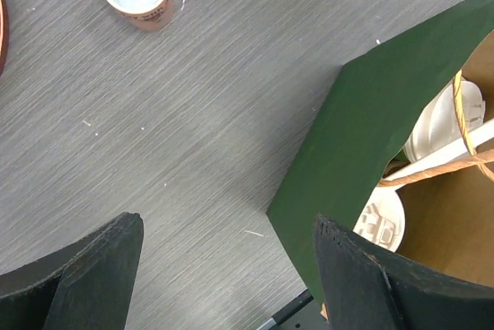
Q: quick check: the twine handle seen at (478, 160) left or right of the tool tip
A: Right.
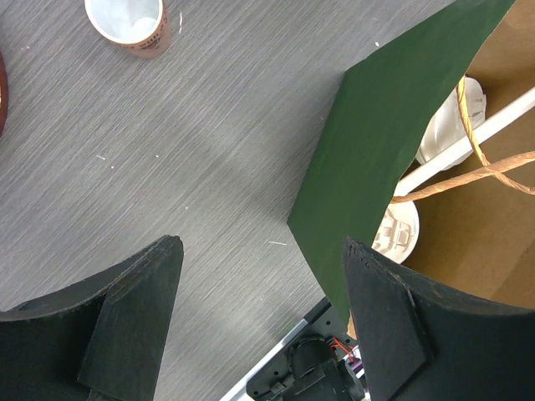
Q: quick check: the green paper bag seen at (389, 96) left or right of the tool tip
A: Right.
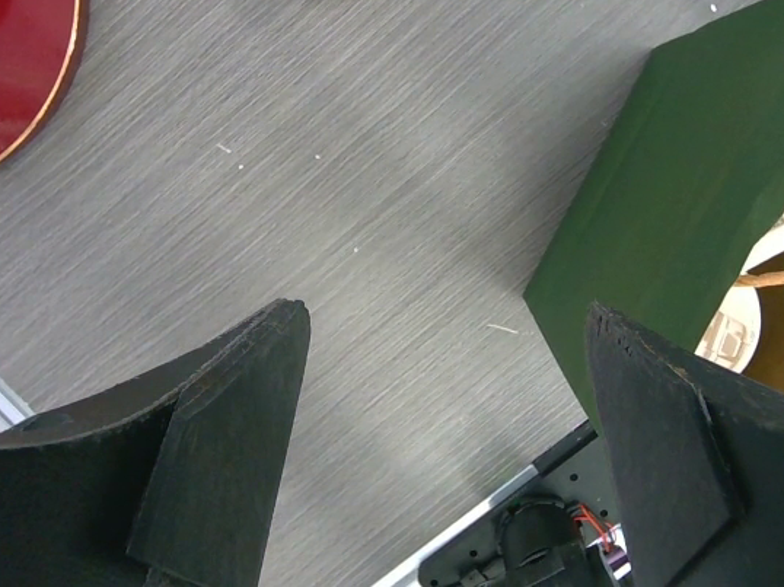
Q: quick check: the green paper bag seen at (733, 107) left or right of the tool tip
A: Right.
